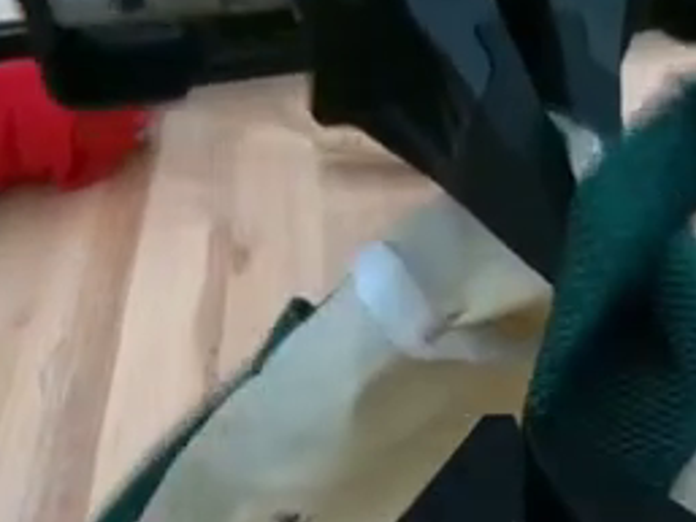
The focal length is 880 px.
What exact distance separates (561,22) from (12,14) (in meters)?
0.514

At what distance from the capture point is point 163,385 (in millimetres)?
382

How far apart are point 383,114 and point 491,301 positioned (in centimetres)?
5.6

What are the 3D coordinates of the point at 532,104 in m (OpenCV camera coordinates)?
(0.033, -0.028, 0.156)

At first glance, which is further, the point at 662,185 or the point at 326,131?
the point at 326,131

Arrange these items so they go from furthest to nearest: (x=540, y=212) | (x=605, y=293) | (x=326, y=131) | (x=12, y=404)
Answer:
1. (x=326, y=131)
2. (x=12, y=404)
3. (x=540, y=212)
4. (x=605, y=293)

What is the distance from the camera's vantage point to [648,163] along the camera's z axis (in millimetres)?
115

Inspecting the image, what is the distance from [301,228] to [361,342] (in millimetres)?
288

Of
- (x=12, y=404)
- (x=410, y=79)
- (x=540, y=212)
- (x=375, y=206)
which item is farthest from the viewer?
(x=375, y=206)

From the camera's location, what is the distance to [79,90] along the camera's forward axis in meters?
0.192

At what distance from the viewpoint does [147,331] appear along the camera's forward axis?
40.6 cm

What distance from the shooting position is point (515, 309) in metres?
0.154

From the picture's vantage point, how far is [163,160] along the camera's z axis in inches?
19.43

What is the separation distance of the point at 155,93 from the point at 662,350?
0.439ft

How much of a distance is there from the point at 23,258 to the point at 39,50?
0.296 meters

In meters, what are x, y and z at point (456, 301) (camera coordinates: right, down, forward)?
(0.020, 0.007, 0.155)

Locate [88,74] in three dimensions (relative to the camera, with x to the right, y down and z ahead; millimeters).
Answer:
(-54, -39, 191)

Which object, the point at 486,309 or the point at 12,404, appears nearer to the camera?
the point at 486,309

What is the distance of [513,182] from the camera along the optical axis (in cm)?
15.3

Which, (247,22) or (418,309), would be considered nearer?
(418,309)

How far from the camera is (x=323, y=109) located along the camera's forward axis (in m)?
0.194

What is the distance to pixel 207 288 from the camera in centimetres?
41.9

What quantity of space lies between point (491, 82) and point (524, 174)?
0.73 inches
